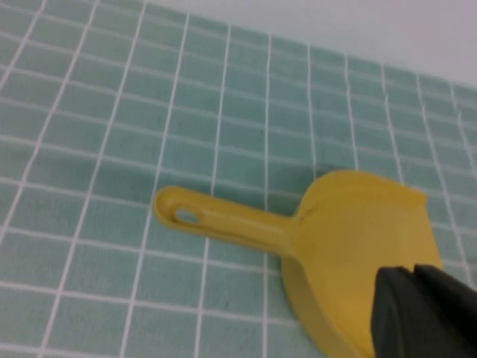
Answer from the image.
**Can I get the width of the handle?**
About 2.9 cm.

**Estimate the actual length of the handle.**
I make the handle about 10.6 cm.

